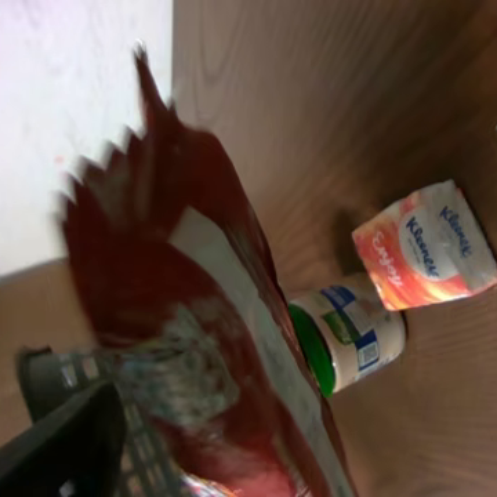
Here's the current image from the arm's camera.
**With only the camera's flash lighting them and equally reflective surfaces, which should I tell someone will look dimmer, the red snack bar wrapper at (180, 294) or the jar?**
the jar

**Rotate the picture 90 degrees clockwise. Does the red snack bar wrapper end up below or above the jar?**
above

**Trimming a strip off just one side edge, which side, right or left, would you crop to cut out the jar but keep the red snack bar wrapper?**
right

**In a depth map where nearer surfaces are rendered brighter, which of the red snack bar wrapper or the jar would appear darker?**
the jar

